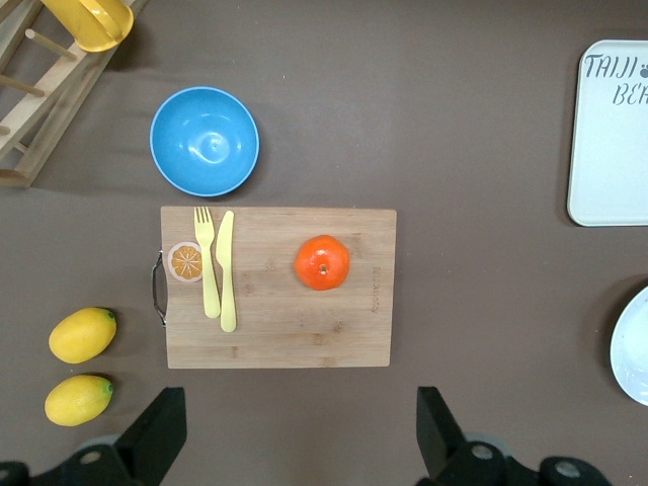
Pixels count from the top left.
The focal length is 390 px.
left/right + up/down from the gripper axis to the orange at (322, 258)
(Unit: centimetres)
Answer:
Right 0.4 cm and up 1.7 cm
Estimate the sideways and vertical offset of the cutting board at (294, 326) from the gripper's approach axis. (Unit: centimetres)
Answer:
Left 3.9 cm and down 8.9 cm
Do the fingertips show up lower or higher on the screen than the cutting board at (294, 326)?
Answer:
Lower
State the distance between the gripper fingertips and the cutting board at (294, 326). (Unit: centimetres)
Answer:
~41.5 cm
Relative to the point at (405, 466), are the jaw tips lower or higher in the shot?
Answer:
Higher
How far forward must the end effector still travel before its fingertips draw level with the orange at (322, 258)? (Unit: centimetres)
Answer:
~34.5 cm
